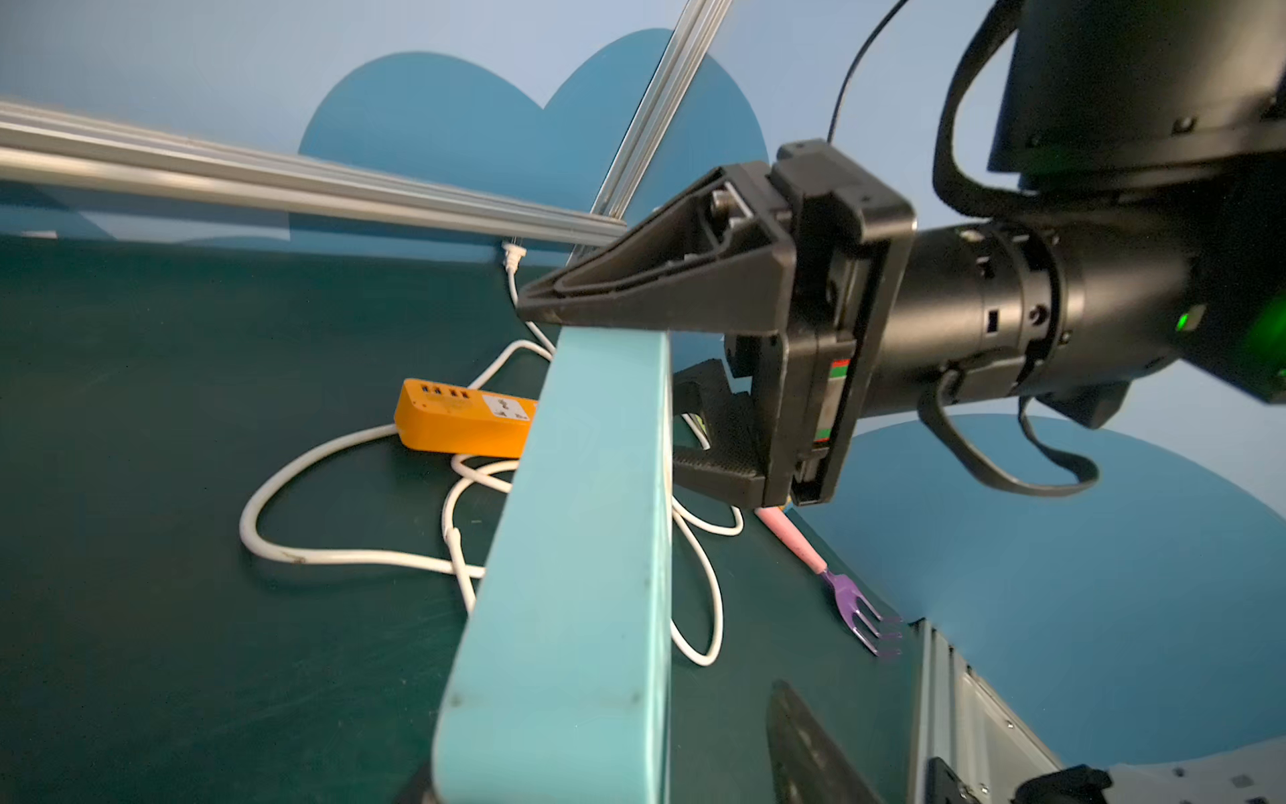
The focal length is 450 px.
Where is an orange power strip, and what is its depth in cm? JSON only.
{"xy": [449, 417], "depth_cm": 31.4}
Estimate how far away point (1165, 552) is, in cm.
45.8
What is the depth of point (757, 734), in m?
0.35
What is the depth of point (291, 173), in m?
0.33
